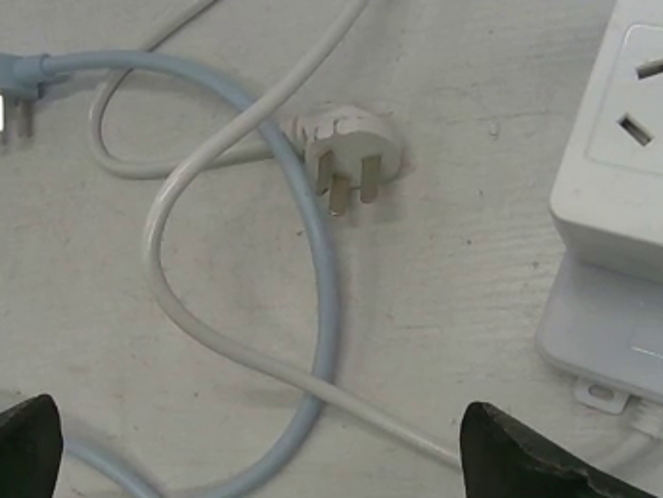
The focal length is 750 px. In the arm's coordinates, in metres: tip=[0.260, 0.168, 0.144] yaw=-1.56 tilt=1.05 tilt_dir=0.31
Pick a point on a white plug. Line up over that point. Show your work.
White plug: at (336, 158)
Going straight down, the gripper lands at: (436, 415)
Offset right in the picture ≈ -0.028 m
Offset up in the picture ≈ 0.088 m
Picture right, in the arm's axes = (cos(yaw), sin(yaw)) = (cos(-1.56), sin(-1.56)) = (0.011, -1.000)
Picture up, in the arm's axes = (-sin(yaw), cos(yaw)) = (1.000, 0.011)
Move = offset right × picture right + offset up × picture up = -0.028 × (0.011, -1.000) + 0.088 × (1.000, 0.011) = (0.088, 0.029) m
New position = tip + move = (0.260, 0.168) + (0.088, 0.029) = (0.348, 0.197) m
Length of the move = √(0.088² + 0.029²) = 0.093 m
Lined up before moving (within 0.02 m)? 0.093 ≥ 0.02, so no
